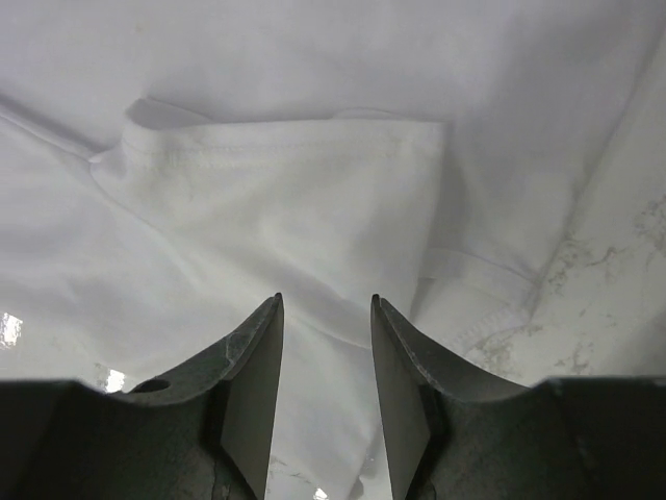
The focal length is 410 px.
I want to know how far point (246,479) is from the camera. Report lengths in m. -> 0.08
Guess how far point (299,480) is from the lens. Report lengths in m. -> 0.29
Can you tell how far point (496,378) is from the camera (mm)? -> 78
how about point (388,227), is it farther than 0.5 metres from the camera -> no
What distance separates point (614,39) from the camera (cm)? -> 16
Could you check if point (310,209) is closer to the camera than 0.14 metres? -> no
